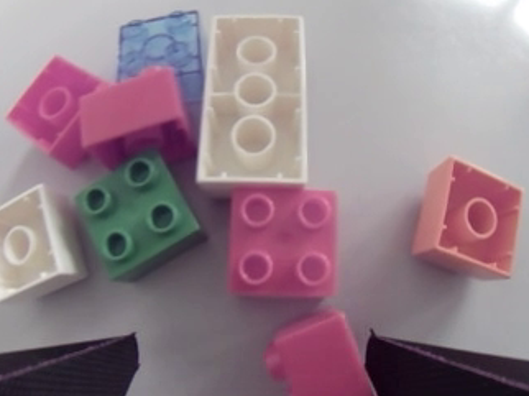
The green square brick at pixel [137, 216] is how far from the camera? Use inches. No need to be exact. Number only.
4
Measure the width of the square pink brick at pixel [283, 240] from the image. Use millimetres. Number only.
31
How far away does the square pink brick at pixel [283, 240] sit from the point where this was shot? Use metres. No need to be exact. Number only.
0.11
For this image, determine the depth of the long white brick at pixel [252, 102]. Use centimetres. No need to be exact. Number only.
11
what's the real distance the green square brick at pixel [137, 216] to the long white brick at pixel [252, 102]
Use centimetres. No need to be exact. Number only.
5
